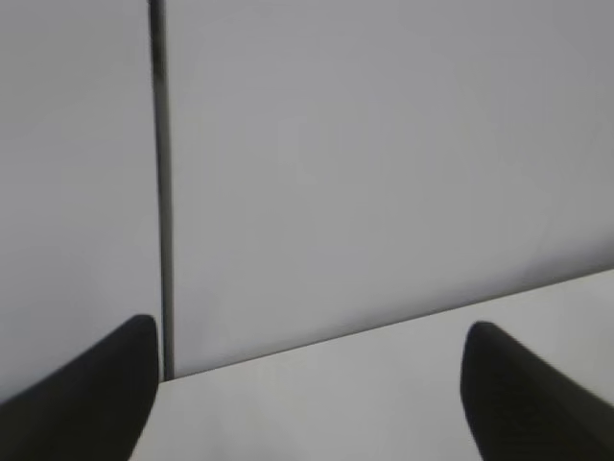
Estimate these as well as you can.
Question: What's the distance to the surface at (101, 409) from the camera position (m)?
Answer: About 0.089 m

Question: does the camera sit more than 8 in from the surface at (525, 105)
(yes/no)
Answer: Yes

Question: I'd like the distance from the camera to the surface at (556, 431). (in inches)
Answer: About 3.1 in

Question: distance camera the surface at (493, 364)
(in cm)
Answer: About 10.2 cm

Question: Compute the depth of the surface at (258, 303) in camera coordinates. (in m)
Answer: About 0.373 m

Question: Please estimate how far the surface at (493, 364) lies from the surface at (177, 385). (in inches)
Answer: About 12.4 in

